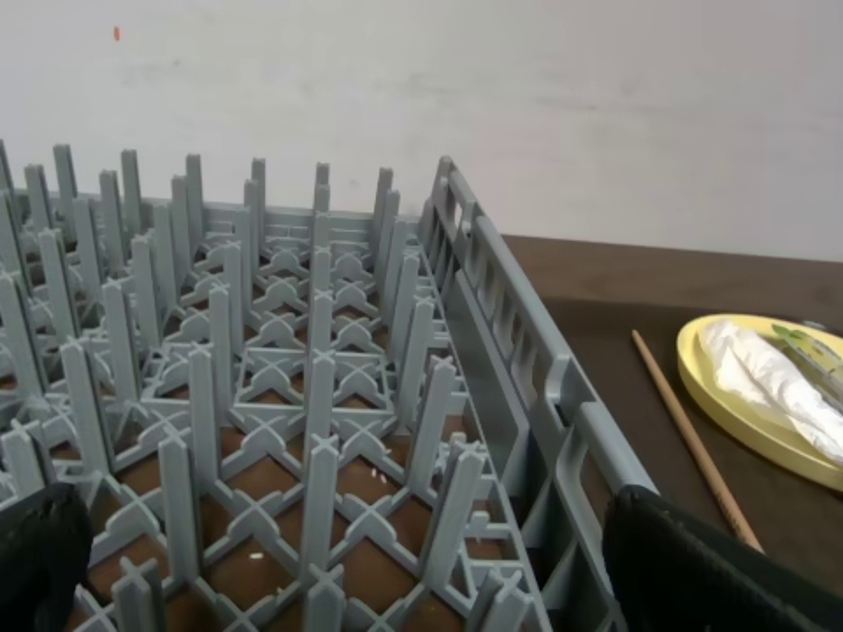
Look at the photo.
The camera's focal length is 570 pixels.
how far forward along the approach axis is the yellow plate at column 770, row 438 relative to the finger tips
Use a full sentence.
Along the gripper's pointing direction, the yellow plate at column 770, row 438 lies ahead of the fingertips by 20.1 cm.
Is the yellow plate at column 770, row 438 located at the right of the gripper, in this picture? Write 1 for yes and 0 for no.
1
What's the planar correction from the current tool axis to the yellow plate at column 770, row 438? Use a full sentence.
To line the gripper up with the yellow plate at column 770, row 438 in its own frame, it should move 25.8 cm to the right and 14.2 cm down.
